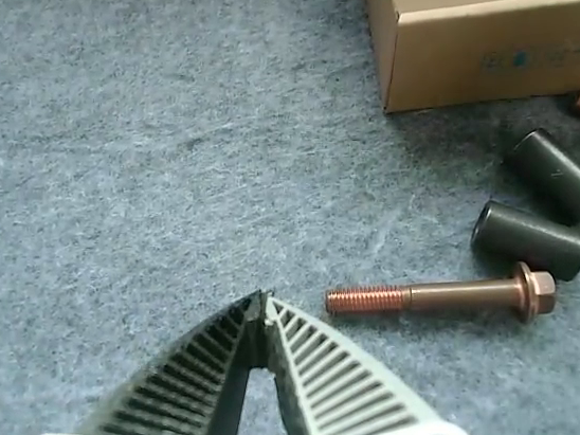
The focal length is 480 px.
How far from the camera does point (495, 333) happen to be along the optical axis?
163 millimetres

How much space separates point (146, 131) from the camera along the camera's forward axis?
0.694 feet

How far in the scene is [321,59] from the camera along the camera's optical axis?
0.214 meters

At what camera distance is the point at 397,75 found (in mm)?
176

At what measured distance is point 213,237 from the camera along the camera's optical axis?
18.9cm

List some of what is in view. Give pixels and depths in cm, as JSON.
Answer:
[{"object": "copper bolt", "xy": [441, 294], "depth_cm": 16.1}]

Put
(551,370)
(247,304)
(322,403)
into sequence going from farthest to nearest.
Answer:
(551,370), (247,304), (322,403)

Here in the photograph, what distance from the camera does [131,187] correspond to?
202mm

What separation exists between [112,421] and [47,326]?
4.72 inches

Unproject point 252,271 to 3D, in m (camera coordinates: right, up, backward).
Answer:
(-0.014, -0.021, -0.182)

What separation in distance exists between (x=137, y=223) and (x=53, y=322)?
0.160 feet

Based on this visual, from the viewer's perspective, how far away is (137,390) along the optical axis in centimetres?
9.0

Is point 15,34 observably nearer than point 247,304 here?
No

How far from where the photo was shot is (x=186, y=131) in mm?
209

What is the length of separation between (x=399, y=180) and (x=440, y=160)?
0.018m

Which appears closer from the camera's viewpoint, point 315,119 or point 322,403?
point 322,403

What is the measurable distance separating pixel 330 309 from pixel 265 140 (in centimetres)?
7.8

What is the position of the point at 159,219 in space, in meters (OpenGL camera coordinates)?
(-0.053, -0.001, -0.195)
